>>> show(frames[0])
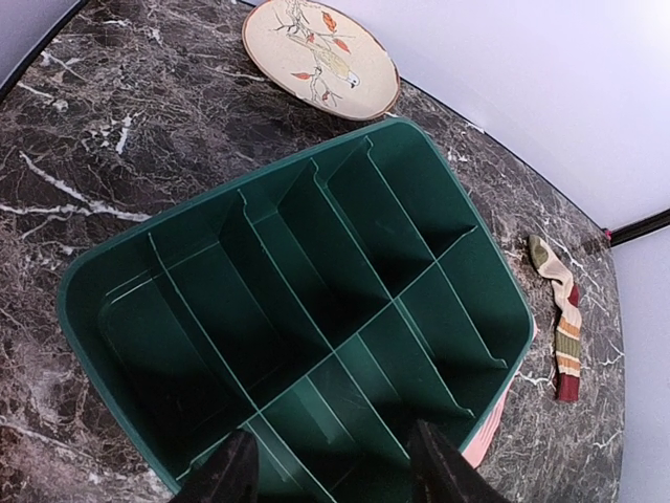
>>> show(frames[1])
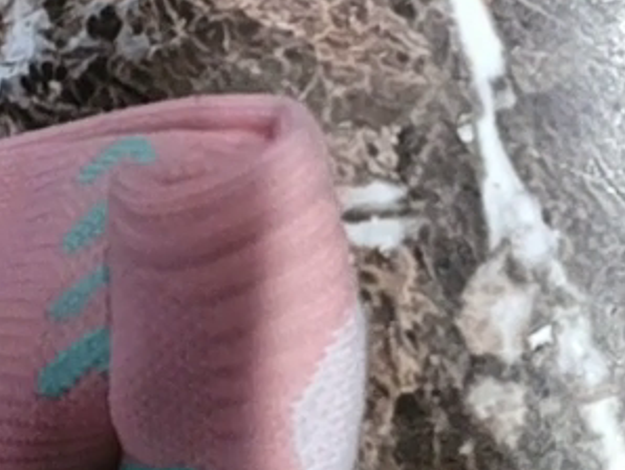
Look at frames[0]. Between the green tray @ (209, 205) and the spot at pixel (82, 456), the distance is 7.6 inches.
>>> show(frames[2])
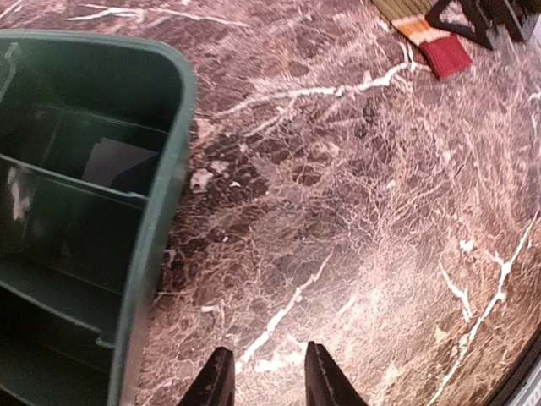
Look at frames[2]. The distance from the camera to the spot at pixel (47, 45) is 4.0 inches.
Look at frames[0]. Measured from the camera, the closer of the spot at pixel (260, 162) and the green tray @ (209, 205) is the green tray @ (209, 205).
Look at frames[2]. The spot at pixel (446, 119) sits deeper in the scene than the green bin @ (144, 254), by 5.0 inches.
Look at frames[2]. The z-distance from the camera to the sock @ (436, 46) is 8.9 inches.
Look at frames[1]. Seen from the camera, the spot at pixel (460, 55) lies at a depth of 3.9 inches.
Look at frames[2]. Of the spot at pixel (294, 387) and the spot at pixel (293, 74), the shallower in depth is the spot at pixel (294, 387).
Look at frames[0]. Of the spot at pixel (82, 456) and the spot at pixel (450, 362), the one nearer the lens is the spot at pixel (82, 456).
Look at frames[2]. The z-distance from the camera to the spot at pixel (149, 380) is 6.3 inches.
